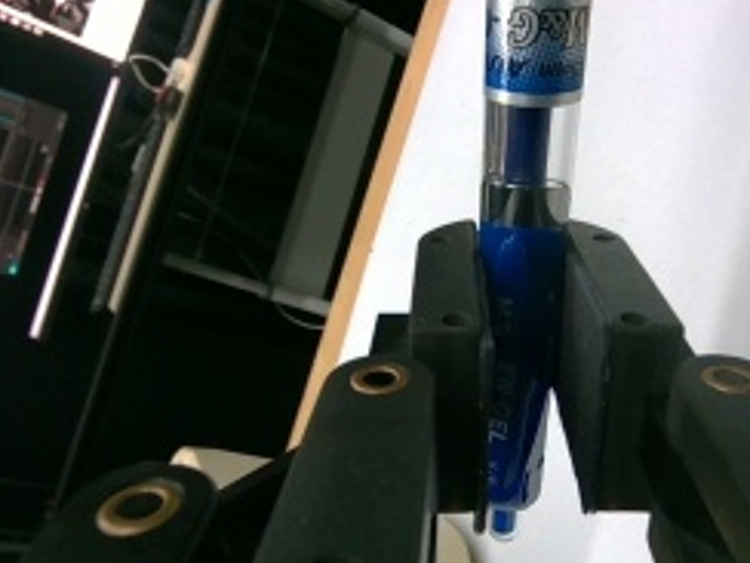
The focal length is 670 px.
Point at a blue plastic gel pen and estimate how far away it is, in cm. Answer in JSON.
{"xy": [527, 69], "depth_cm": 9.4}
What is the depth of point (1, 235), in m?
1.36
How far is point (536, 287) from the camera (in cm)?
10.7
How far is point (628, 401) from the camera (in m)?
0.09
